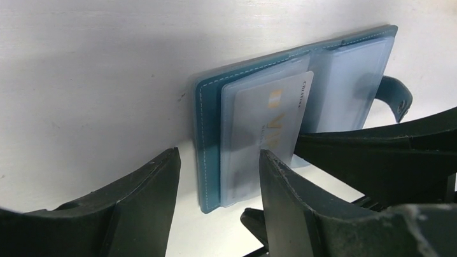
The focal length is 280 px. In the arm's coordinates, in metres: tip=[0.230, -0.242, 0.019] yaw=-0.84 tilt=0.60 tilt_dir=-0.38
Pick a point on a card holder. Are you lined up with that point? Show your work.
Card holder: pixel (210, 84)
Where the gripper would land if it went straight down: (212, 144)
Offset right in the image ~ 0.001 m
Offset up in the image ~ 0.038 m
Image right, in the arm's axes = (cos(yaw), sin(yaw)) = (cos(-0.84), sin(-0.84)) = (0.667, -0.745)
Image up, in the arm's axes = (-sin(yaw), cos(yaw)) = (0.745, 0.667)
Move = offset right * image right + offset up * image up = 0.001 * (0.667, -0.745) + 0.038 * (0.745, 0.667) = (0.029, 0.025) m
Target = tip + move = (0.230, -0.242) + (0.029, 0.025) = (0.259, -0.217) m
Distance to move = sqrt(0.029**2 + 0.025**2) = 0.038 m
Lined up (within 0.02 m)? 0.038 >= 0.02, so no
